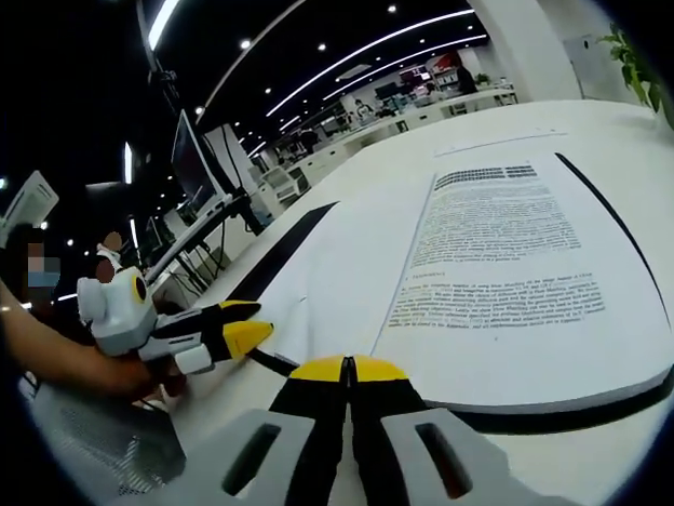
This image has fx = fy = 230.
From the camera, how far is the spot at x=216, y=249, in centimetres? I'd estimate 177.1 cm.
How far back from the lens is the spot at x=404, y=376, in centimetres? Depth: 8.2 cm.
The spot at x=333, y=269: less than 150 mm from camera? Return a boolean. false
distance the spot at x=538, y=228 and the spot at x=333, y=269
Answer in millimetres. I'd say 186 mm.
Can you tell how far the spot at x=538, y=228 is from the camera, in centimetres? Roughly 11.4 cm from the viewpoint.
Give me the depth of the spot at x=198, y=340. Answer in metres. 0.154 m or so.
